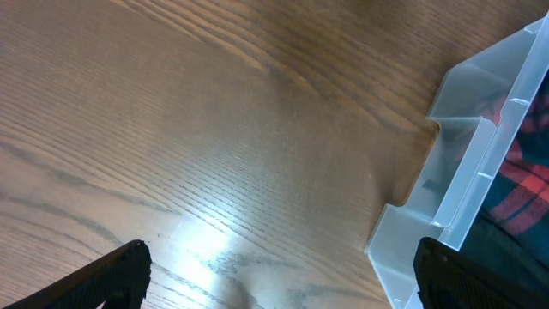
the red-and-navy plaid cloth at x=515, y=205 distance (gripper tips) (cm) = 25.4
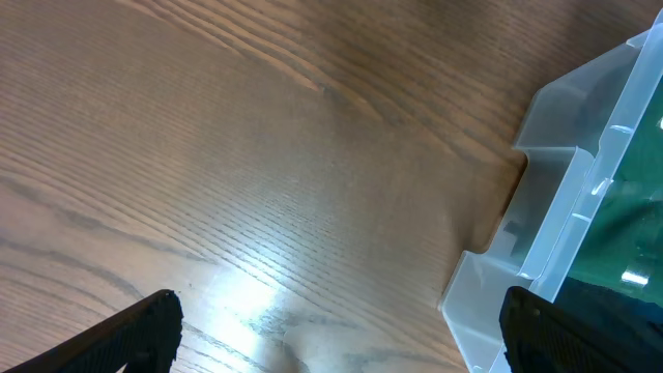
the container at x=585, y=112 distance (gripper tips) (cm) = 24.4
